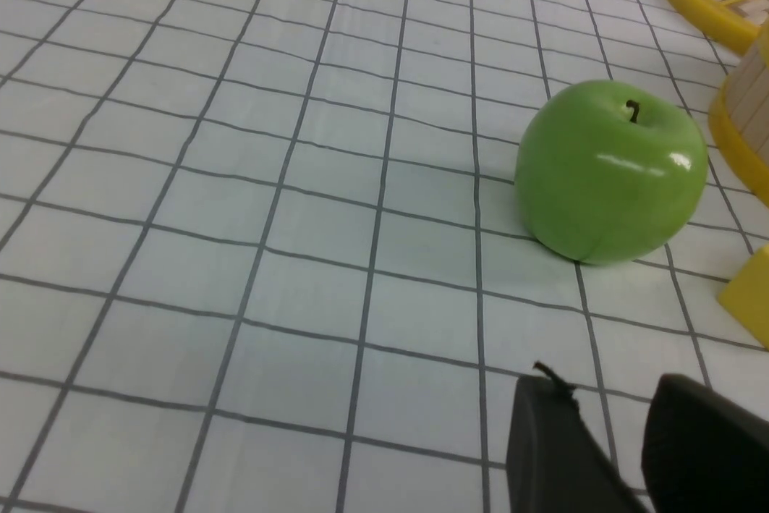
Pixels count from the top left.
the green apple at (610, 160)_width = 8 cm
